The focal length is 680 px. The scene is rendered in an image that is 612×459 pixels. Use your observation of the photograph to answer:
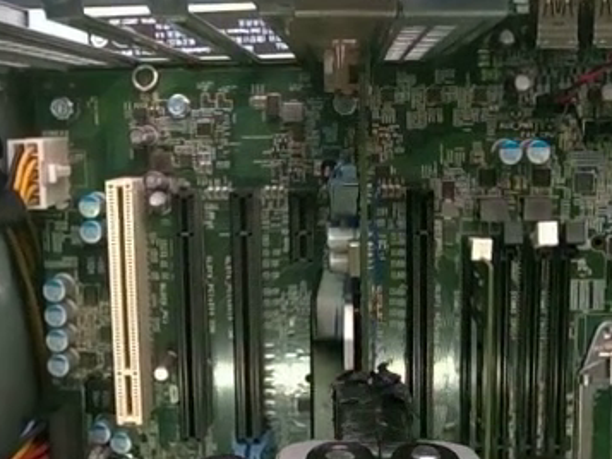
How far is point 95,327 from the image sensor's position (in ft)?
0.816

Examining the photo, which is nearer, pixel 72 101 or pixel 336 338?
pixel 336 338

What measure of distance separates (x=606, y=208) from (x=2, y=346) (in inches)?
8.38

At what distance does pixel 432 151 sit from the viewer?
232mm

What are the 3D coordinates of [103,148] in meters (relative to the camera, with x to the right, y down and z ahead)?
(-0.071, -0.029, 0.239)

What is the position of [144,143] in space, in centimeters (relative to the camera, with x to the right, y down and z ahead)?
(-5.6, -3.0, 23.4)

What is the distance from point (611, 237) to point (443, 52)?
0.091 m

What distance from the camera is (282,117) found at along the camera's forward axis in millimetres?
233

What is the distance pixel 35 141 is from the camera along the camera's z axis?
0.715 feet

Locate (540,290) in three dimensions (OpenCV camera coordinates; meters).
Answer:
(0.082, 0.021, 0.236)

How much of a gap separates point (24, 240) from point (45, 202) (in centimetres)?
2.4

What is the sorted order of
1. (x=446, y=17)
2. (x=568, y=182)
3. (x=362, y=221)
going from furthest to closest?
(x=568, y=182)
(x=362, y=221)
(x=446, y=17)

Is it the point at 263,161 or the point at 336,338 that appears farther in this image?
the point at 263,161

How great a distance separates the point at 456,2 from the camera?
12.2 cm

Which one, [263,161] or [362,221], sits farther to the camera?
[263,161]

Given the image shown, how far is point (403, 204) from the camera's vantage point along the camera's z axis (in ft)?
0.770

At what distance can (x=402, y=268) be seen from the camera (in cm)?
23.8

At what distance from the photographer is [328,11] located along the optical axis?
123 mm

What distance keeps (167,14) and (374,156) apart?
0.119 meters

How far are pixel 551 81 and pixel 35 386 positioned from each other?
0.215 m

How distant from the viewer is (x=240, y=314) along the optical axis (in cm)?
24.4

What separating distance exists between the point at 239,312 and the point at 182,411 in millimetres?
41

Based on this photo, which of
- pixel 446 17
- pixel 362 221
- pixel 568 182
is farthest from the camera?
pixel 568 182
